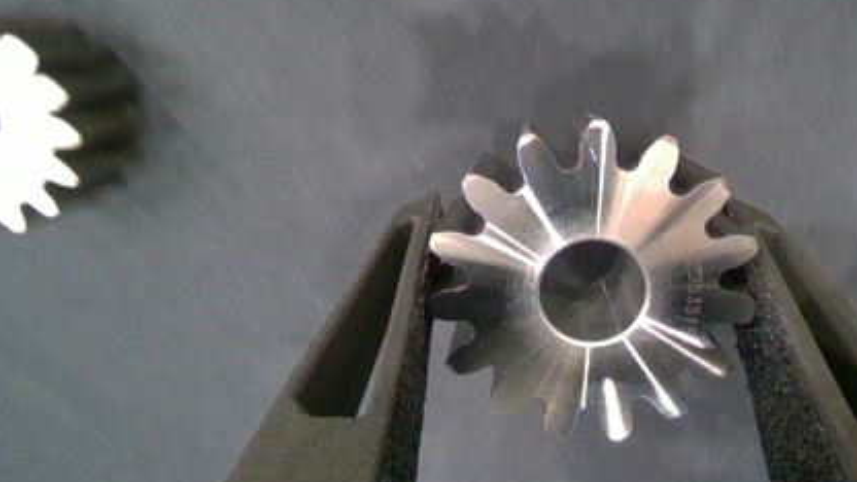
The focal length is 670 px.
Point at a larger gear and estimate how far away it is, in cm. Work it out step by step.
Location: (590, 301)
Opposite edges: (539, 396), (649, 147)
Apparent size = √((649 - 539)² + (396 - 147)²) = 272 px
True size ≈ 4.1 cm
Depth = focal length × true size / apparent size = 670 × 4.1 / 272 = 10.1 cm
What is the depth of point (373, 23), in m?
0.147
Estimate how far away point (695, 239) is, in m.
0.100
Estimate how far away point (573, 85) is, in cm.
15.0
